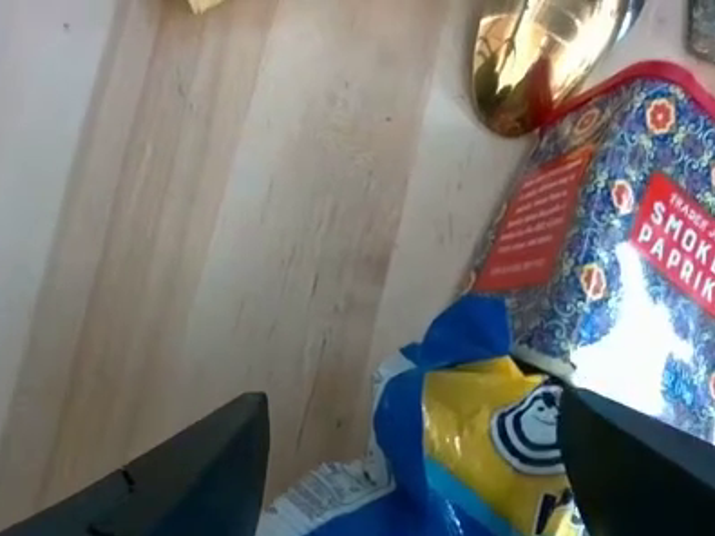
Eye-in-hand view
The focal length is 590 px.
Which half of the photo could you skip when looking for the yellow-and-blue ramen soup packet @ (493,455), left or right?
left
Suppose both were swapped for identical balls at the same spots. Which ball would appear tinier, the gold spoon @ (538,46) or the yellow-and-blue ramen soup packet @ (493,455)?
the gold spoon
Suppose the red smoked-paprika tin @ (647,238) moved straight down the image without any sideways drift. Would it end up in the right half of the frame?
yes
